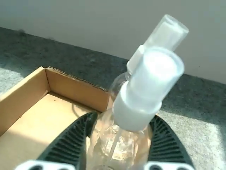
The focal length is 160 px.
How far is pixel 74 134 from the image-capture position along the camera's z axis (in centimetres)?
9.7

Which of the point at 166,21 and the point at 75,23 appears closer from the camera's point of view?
the point at 166,21

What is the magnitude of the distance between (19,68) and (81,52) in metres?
0.107

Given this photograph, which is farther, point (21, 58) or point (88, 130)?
point (21, 58)

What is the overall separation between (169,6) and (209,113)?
173 mm

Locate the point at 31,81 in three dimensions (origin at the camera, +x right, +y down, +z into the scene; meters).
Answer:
(-0.100, -0.004, 0.187)

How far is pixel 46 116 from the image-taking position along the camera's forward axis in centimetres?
19.7

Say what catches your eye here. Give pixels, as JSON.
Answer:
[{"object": "capped bottle", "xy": [137, 106]}]

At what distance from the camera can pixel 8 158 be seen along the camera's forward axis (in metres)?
0.159

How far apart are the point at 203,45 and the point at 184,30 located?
0.202 m

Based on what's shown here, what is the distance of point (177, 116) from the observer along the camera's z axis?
0.233 meters

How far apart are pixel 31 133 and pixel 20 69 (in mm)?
118

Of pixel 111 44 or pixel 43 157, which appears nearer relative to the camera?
pixel 43 157

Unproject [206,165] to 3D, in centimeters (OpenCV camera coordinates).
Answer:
(10.7, 9.4, 18.9)

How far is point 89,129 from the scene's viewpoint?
11.2 cm

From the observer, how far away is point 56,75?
201 millimetres

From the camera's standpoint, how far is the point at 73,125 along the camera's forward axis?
102 mm

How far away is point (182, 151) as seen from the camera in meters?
0.084
